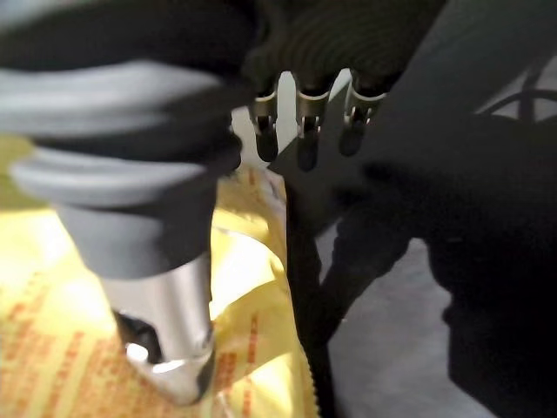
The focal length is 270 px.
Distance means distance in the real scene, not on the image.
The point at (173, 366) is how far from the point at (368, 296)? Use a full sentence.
The distance from the point at (368, 296) to the point at (173, 366) is 107 mm.
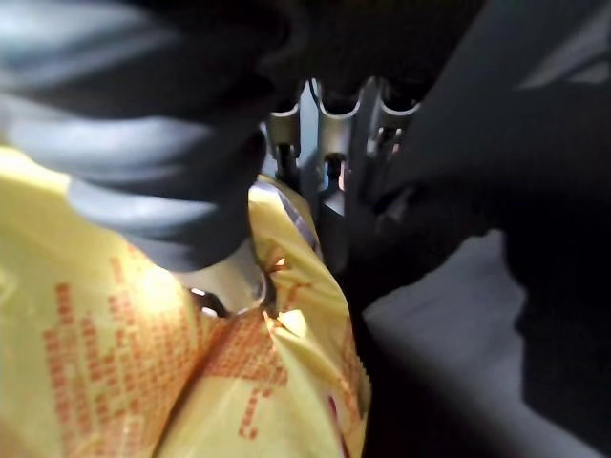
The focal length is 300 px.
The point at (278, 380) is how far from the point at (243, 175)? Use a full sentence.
The distance from the point at (243, 175) to the point at (278, 380) is 65 mm.
